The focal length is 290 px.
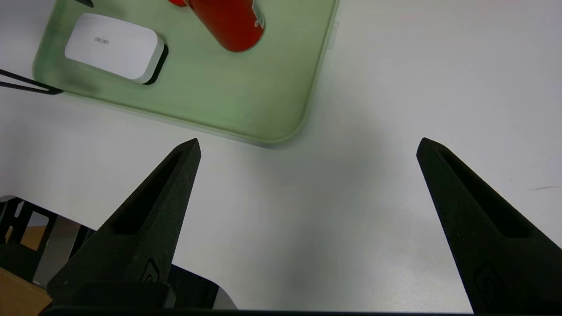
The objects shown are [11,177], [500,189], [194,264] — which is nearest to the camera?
[500,189]

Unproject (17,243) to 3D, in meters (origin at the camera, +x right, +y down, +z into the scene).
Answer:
(-0.470, 0.149, 0.500)

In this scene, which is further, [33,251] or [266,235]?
[33,251]

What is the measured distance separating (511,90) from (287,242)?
232 mm

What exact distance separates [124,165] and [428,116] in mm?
323

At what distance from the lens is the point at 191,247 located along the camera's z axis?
0.29 meters

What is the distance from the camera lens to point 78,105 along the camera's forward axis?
35.9 centimetres

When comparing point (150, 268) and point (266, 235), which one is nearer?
point (150, 268)

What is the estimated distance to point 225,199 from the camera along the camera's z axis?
0.29 metres

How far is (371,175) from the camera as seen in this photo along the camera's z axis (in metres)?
0.25

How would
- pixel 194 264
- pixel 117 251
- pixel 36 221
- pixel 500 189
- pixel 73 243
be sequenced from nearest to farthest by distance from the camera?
pixel 117 251, pixel 500 189, pixel 194 264, pixel 73 243, pixel 36 221

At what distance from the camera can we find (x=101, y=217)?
323 millimetres

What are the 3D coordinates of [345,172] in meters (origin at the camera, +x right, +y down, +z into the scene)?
(0.057, 0.011, 0.260)

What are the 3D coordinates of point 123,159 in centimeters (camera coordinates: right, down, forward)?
(-18.6, 0.0, 32.8)

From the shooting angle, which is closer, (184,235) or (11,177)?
(184,235)

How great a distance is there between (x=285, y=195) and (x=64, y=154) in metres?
0.29

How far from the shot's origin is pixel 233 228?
280mm

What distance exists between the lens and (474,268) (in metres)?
0.08

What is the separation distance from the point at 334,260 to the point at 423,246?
0.07 meters

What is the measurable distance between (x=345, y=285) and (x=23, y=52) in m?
0.52

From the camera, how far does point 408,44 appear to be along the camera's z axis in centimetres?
26.3

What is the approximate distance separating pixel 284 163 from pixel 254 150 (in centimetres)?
3.4

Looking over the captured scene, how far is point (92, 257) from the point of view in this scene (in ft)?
0.22
